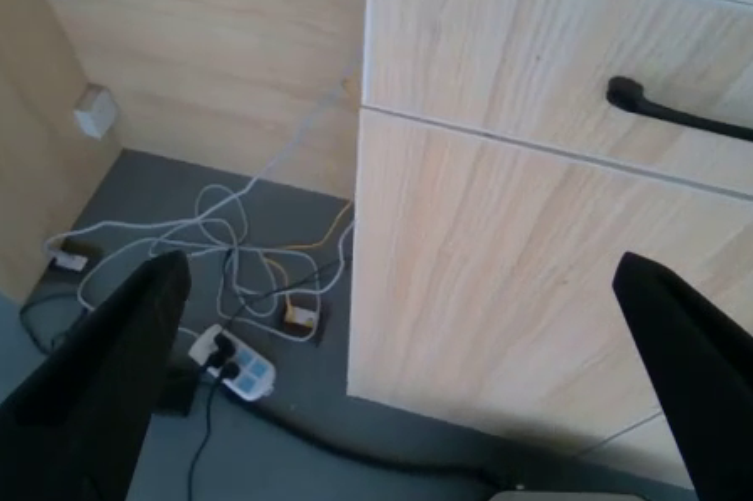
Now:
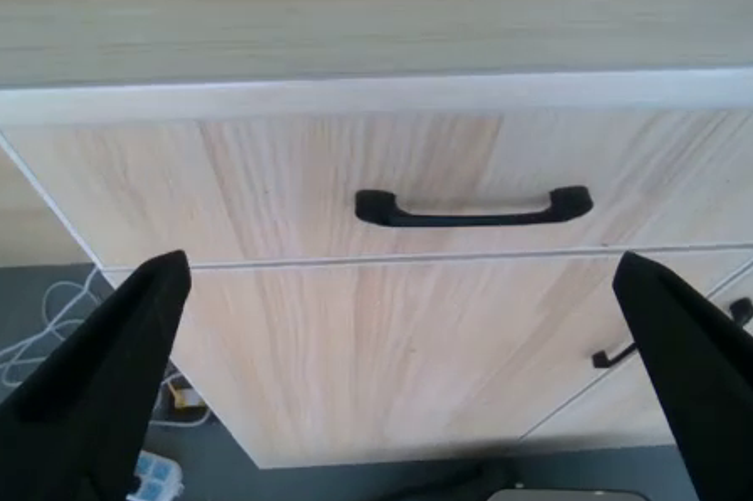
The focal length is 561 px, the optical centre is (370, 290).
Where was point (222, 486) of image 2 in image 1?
[307, 401]
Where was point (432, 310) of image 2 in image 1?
[608, 236]
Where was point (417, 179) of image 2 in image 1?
[671, 76]
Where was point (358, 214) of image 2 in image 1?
[608, 98]
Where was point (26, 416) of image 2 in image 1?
on the gripper
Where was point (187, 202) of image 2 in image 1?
[471, 50]
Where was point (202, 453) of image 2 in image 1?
[297, 366]
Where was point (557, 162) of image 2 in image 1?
out of view
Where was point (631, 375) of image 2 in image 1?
out of view
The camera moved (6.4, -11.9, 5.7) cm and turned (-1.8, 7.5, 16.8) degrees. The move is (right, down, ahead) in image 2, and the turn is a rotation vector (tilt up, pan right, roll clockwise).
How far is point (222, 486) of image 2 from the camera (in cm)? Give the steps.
Match in image 1: (307, 401)
Lens distortion: small
Corrected for the turn = (307, 401) rotated by (1.8, -7.5, -16.8) degrees = (266, 409)
Parallax in y = 409 − 486 = -77 px
Pixels from centre = 409 − 290 = 119 px
Depth = (focal length × move down − pixels from centre × move ahead) ÷ parallax = (561 × (-11.9) − 119 × 5.7) ÷ (-77) = (-6675.9 − 678.3) ÷ (-77) = -7354.2 ÷ (-77) = 95.5 cm
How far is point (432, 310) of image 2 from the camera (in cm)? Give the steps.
Match in image 1: (608, 236)
Lens distortion: small
Corrected for the turn = (608, 236) rotated by (1.8, -7.5, -16.8) degrees = (501, 167)
Parallax in y = 167 − 310 = -143 px
Pixels from centre = 167 − 290 = -123 px
Depth = (focal length × move down − pixels from centre × move ahead) ÷ parallax = (561 × (-11.9) − (-123) × 5.7) ÷ (-143) = (-6675.9 − (-701.1)) ÷ (-143) = -5974.8 ÷ (-143) = 41.8 cm
